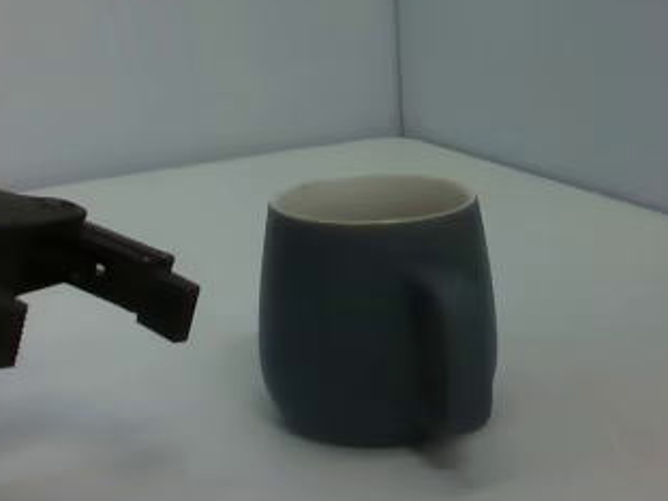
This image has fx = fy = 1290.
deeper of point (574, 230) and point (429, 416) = point (574, 230)
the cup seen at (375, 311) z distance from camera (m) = 0.464
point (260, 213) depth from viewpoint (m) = 0.797
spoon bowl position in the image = not in view
